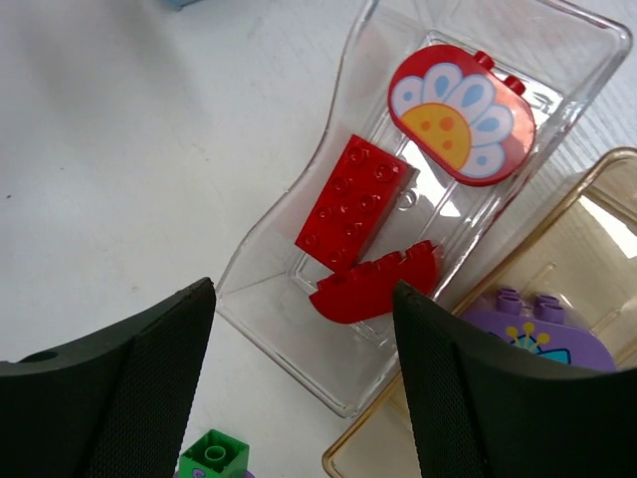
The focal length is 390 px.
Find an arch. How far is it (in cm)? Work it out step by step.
Pixel: (376, 289)
Edge pixels: (316, 309), (441, 264)
Apparent size = sqrt((441 - 316)^2 + (309 - 264)^2) = 133 px
Actual size ≈ 6.1 cm
Distance = focal length * actual size / apparent size = 390 * 6.1 / 133 = 17.9 cm
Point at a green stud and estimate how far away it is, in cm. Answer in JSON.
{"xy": [214, 460], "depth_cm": 24.4}
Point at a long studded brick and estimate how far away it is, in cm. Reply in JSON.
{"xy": [353, 204], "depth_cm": 18.5}
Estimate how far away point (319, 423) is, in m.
0.235
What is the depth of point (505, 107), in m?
0.145
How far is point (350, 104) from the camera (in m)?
0.205
